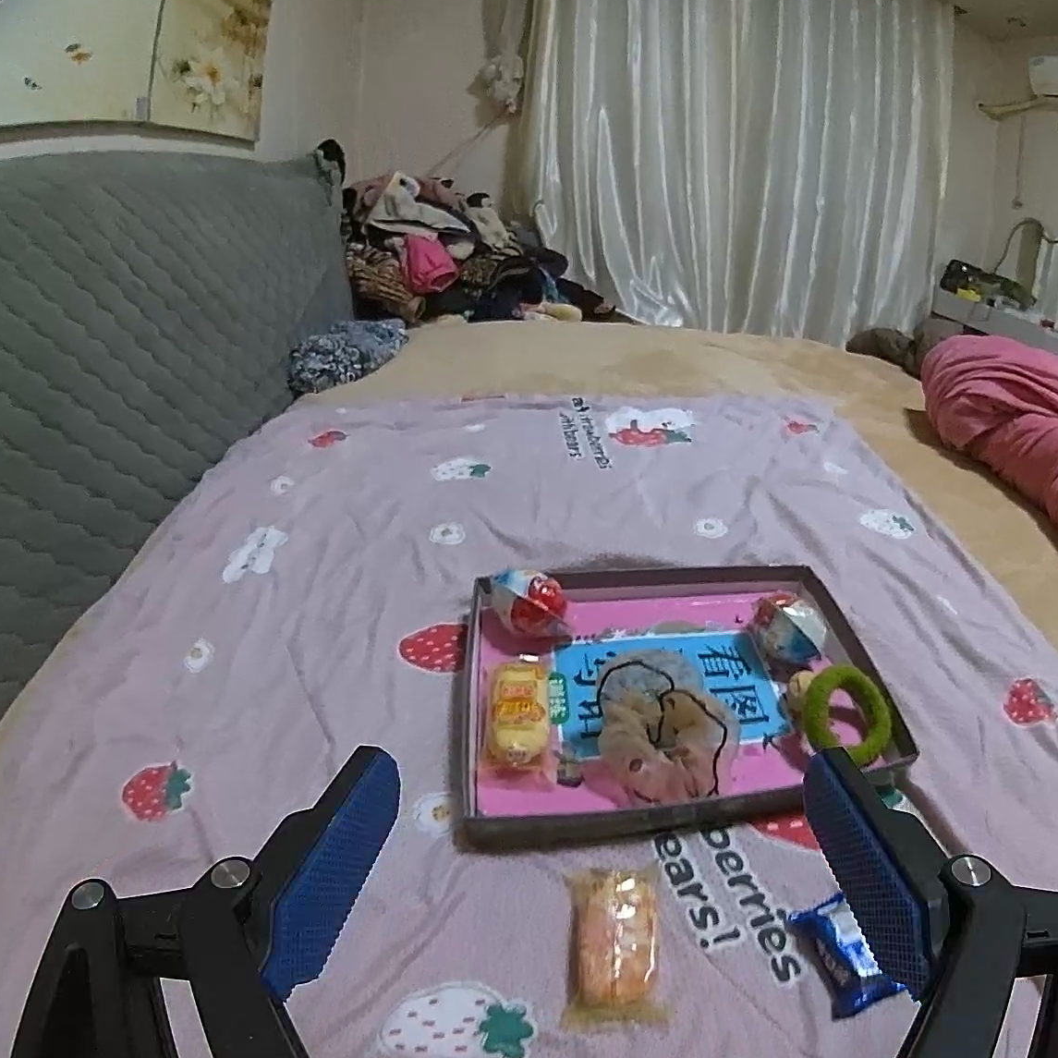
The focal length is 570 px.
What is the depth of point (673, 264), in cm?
222.4
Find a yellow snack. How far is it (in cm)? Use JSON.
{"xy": [515, 741], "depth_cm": 34.9}
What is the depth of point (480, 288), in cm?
160.9
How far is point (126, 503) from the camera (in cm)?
54.1
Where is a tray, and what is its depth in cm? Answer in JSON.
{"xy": [587, 820], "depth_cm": 31.5}
